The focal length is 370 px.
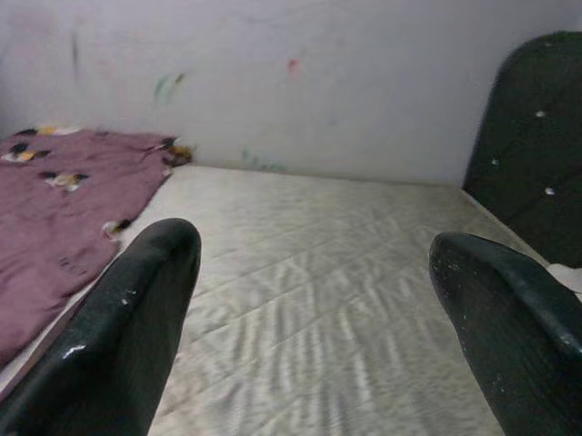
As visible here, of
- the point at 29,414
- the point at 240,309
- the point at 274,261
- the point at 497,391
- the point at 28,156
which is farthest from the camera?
the point at 28,156

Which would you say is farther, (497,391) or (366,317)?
(366,317)

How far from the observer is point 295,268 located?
2.748 ft

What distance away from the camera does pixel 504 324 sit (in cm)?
7.1

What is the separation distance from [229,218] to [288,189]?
297mm

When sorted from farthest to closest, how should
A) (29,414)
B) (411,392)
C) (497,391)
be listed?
(411,392)
(497,391)
(29,414)

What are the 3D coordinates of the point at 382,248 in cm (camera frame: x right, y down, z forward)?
(22.6, 8.3, 95.6)

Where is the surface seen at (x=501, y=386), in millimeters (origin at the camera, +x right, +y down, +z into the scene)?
(40, 33, 72)

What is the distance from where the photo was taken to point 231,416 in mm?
505

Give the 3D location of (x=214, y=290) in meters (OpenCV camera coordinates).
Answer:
(-0.161, 0.148, 0.740)

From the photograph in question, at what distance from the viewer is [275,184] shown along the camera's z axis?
1.270m

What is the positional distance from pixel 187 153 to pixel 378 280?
86.1 centimetres

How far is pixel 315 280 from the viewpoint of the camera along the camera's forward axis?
0.806 metres

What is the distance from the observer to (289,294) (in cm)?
75.3

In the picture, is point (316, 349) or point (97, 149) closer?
point (316, 349)

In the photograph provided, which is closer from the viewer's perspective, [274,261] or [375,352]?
[375,352]

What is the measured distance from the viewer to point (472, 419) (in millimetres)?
540

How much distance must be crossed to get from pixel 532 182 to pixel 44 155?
1.471 metres

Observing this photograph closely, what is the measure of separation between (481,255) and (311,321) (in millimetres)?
635

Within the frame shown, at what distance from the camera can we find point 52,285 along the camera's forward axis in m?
0.679

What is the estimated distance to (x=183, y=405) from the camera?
0.513m

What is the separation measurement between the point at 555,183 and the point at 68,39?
1.522 meters

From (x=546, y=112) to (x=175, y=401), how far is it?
1.128m
